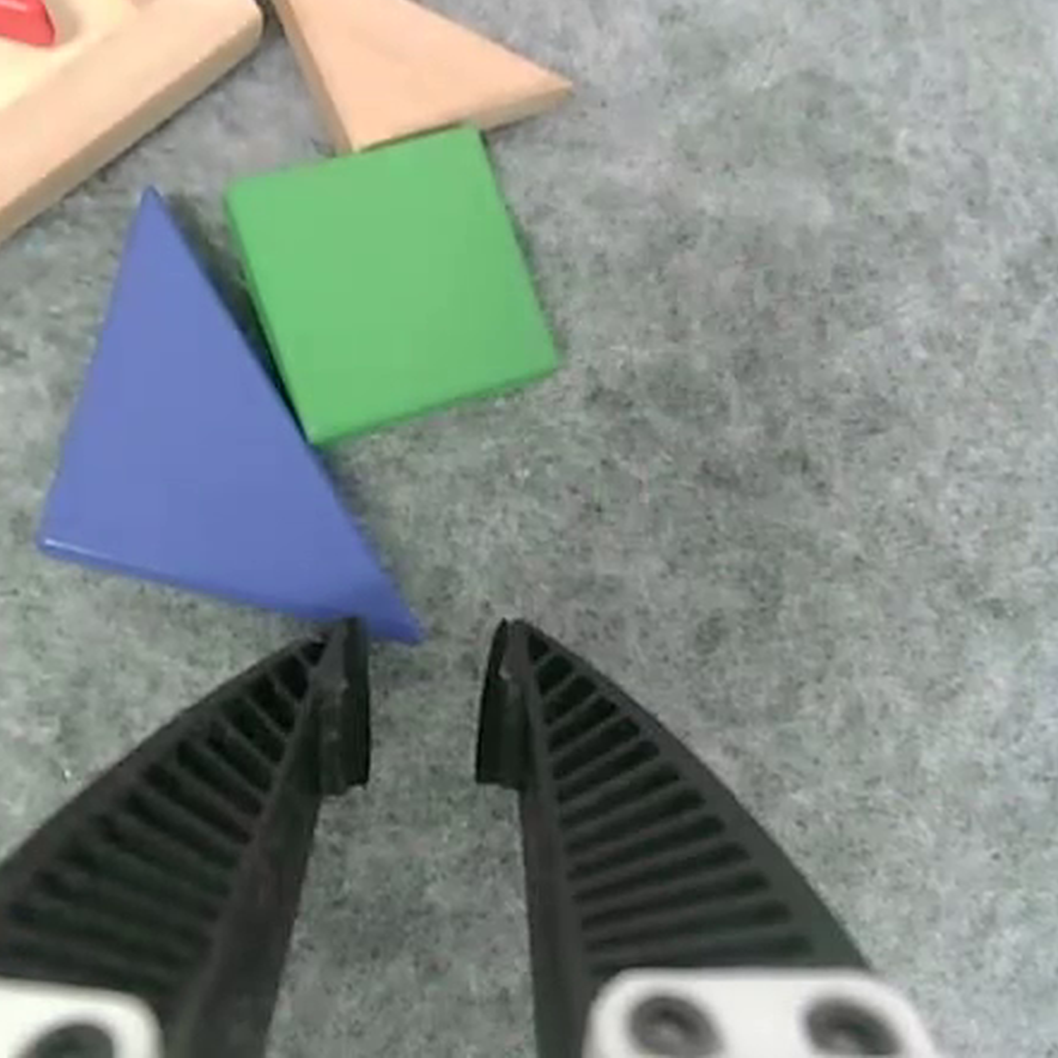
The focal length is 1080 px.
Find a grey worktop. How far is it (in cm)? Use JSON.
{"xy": [860, 388], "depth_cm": 16.8}
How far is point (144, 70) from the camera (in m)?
0.140
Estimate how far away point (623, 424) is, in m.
0.158
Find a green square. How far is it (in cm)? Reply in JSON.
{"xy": [386, 274], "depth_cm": 14.3}
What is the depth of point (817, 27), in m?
0.173
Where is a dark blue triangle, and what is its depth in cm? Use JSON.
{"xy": [192, 460], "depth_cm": 13.5}
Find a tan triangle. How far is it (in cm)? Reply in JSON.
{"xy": [393, 65], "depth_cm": 14.8}
